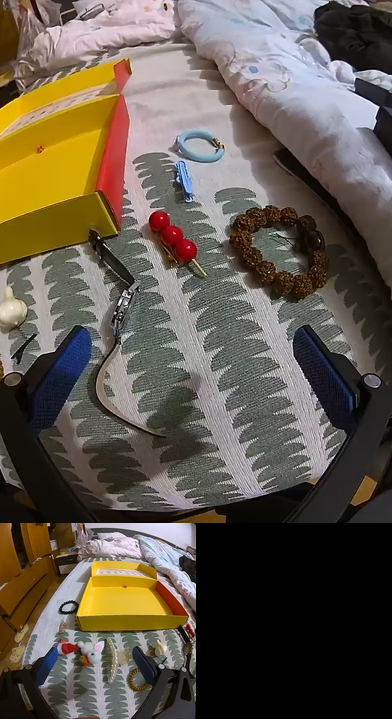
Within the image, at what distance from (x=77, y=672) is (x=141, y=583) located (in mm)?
432

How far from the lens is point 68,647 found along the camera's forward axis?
0.638ft

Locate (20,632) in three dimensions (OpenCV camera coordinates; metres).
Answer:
(-0.788, 0.115, 0.705)

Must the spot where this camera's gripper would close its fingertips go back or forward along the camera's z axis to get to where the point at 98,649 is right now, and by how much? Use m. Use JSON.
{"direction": "forward", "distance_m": 0.062}

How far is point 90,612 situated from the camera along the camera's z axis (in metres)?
0.30

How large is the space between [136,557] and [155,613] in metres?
0.86

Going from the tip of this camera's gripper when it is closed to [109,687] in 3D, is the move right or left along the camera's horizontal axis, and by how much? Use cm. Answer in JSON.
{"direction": "right", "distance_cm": 3.3}

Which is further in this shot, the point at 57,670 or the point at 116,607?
the point at 116,607

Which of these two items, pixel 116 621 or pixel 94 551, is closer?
pixel 116 621

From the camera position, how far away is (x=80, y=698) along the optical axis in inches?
5.44

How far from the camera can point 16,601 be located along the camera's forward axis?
0.56 meters

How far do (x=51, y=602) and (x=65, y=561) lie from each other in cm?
133.6

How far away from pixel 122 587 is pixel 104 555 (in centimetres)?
61.4

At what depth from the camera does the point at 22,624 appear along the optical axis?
2.333ft

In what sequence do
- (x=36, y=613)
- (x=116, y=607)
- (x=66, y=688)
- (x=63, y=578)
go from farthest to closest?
(x=63, y=578)
(x=36, y=613)
(x=116, y=607)
(x=66, y=688)

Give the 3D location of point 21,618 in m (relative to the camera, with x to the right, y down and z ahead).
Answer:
(-0.752, -0.026, 0.694)

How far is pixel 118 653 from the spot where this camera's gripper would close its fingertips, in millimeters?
101

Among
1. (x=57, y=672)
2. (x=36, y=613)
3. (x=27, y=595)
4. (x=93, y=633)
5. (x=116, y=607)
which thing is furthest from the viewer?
(x=36, y=613)

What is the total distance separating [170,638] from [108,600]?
246 mm

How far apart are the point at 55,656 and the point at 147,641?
0.732 feet

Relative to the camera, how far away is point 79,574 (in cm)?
51.6

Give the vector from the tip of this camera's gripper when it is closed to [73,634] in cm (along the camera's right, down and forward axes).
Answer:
(-5.9, 0.2, 11.6)

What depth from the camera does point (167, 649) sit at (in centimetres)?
19.6

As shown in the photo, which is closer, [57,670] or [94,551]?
[57,670]

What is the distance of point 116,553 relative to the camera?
0.73 meters

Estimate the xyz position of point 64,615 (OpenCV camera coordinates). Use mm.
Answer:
(-111, -19, 294)

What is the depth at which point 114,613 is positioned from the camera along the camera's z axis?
0.28 m
